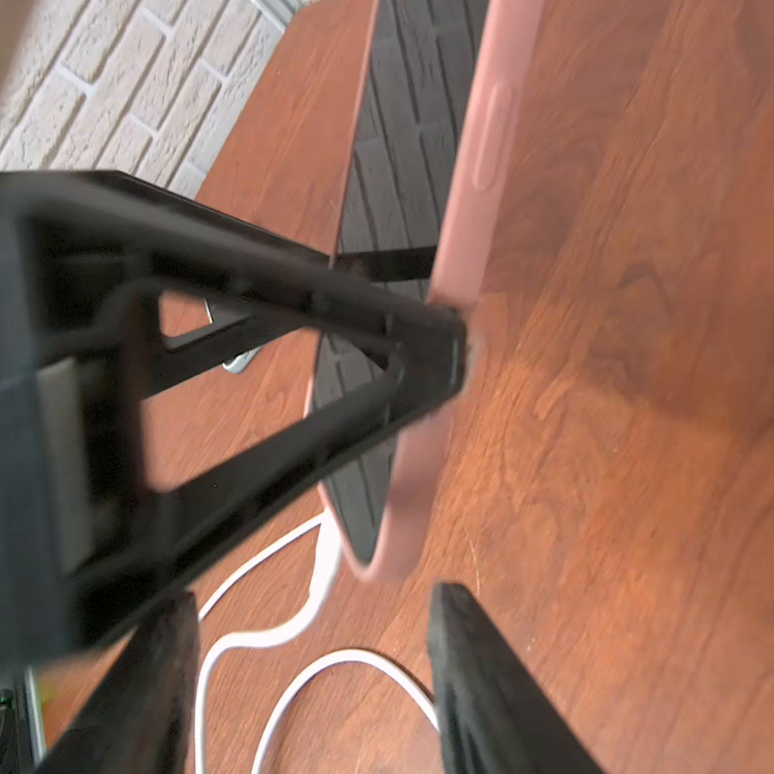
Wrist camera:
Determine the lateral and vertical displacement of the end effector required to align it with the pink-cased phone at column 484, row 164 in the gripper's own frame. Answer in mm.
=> right 31 mm / up 66 mm
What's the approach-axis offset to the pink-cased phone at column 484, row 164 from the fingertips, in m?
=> 0.042 m
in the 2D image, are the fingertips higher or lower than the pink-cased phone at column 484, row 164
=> lower
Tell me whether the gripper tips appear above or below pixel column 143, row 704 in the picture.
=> above
